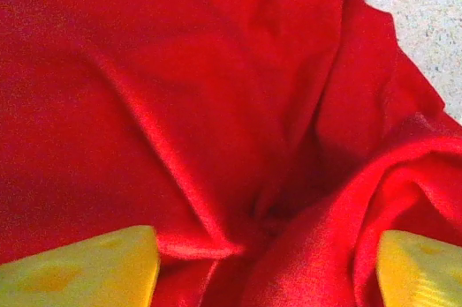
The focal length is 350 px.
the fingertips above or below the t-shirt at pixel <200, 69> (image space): Below.
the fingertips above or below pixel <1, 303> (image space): Above.
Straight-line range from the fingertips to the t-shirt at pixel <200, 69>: 8.9 centimetres.
